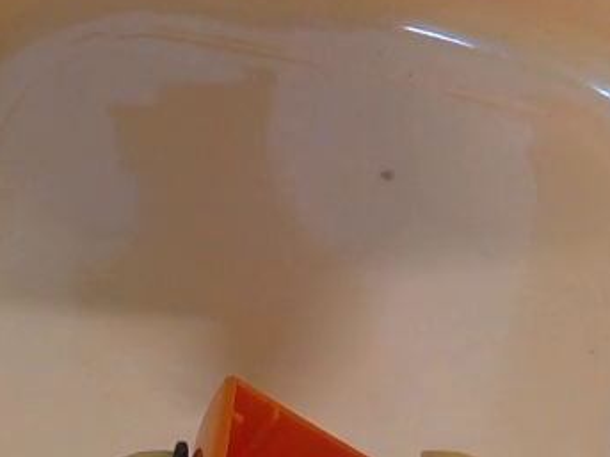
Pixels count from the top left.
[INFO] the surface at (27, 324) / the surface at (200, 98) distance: 1.8 in.
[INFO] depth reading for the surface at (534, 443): 5.2 in.
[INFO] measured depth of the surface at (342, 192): 4.7 in.
